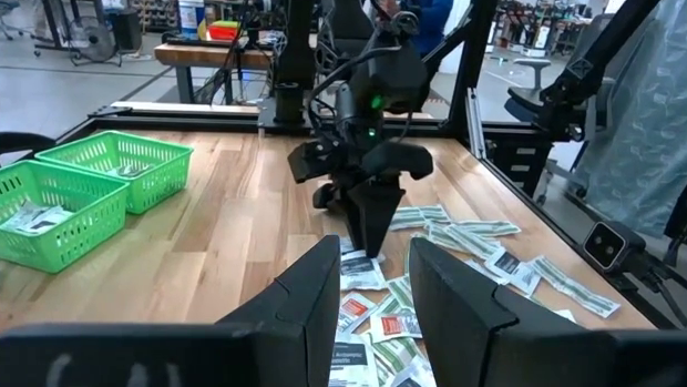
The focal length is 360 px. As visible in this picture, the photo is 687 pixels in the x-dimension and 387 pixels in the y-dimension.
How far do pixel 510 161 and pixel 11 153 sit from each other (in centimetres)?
93.9

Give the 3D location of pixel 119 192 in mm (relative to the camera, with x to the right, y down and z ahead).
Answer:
(-248, -1, 399)

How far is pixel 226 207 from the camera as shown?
48.6 centimetres

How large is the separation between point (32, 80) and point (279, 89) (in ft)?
15.317

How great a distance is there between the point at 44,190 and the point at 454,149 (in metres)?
0.679

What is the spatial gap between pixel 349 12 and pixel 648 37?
268.1cm

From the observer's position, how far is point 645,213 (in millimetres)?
2325

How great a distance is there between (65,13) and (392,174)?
6208mm

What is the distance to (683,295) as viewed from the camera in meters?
1.822

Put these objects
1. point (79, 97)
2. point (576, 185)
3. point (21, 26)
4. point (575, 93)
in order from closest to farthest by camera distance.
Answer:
point (575, 93), point (576, 185), point (79, 97), point (21, 26)

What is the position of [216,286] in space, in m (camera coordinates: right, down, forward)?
(-0.126, 0.093, 0.358)

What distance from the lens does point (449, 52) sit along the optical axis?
2.336ft

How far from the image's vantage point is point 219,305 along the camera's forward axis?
0.337m

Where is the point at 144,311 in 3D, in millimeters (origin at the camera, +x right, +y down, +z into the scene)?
(-180, 106, 325)

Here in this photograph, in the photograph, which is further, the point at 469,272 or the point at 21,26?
the point at 21,26

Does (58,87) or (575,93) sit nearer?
(575,93)

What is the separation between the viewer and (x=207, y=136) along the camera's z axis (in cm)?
70.6

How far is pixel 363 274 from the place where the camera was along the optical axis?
38.9 centimetres

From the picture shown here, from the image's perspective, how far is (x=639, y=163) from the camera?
2.300 m

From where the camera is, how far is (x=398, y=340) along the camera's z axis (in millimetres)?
313

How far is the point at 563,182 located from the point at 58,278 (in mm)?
3445

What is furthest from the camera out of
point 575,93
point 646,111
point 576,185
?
point 576,185
